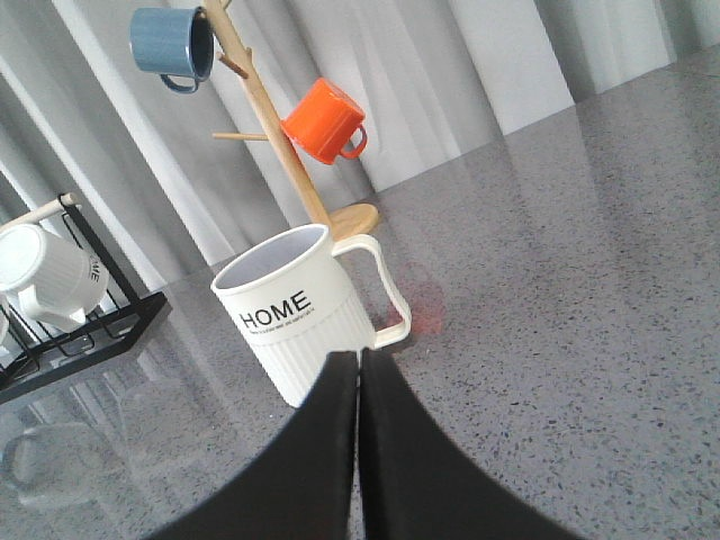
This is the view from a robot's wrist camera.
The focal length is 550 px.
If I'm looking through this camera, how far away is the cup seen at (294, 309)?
About 323 mm.
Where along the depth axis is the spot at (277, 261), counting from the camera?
About 390 mm.
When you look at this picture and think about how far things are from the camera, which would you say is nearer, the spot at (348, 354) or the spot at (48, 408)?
The spot at (348, 354).
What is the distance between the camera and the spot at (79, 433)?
About 474 mm.
